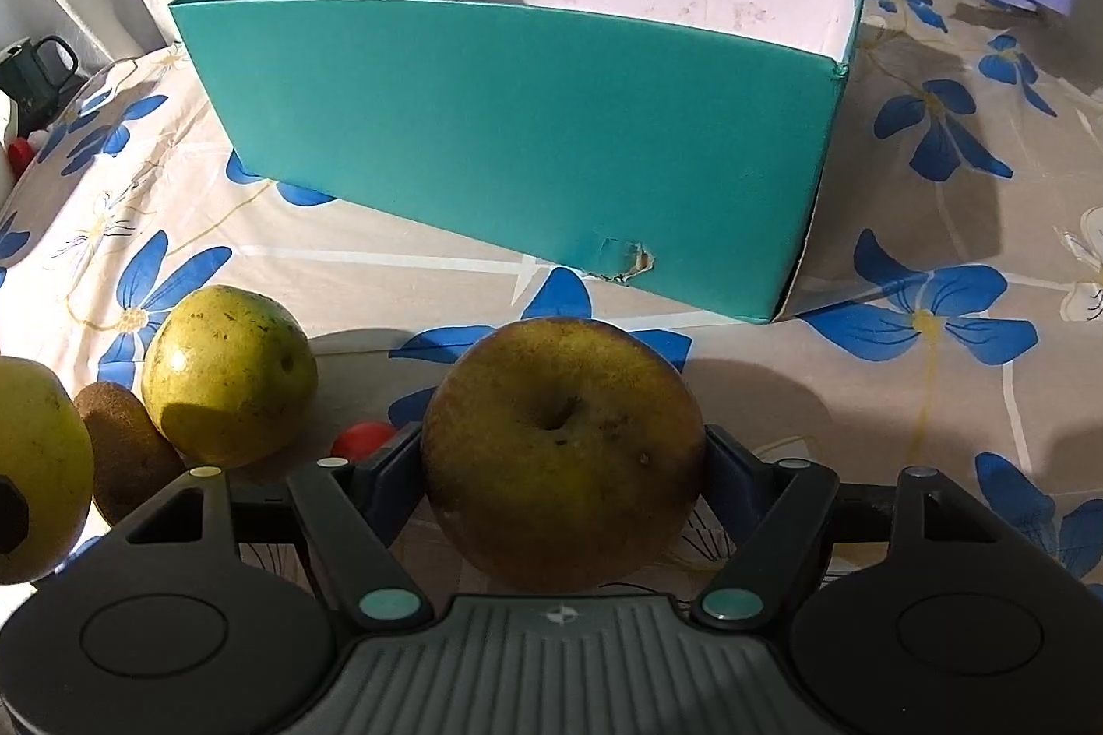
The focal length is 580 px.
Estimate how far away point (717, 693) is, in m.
0.042
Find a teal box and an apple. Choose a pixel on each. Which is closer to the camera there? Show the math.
Teal box: pixel (599, 72), depth: about 15.0 cm
Apple: pixel (560, 441), depth: about 10.8 cm
Compare the depths: 10.8 < 15.0
Closer to the camera: apple
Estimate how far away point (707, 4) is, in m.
0.315
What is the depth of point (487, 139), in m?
0.189
